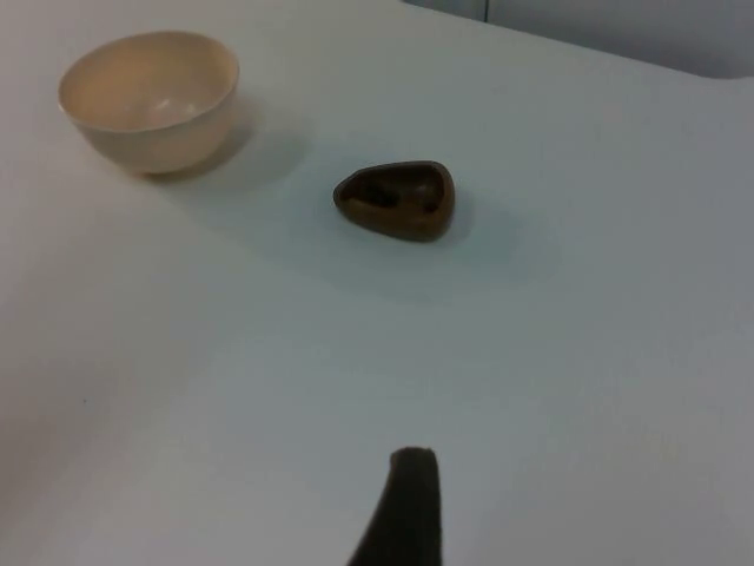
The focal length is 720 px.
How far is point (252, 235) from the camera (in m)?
0.56
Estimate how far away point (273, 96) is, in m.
0.68
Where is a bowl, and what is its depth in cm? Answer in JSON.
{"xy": [149, 96], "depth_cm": 65.1}
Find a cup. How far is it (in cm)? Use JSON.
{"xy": [395, 198], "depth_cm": 57.1}
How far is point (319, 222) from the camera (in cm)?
56.7
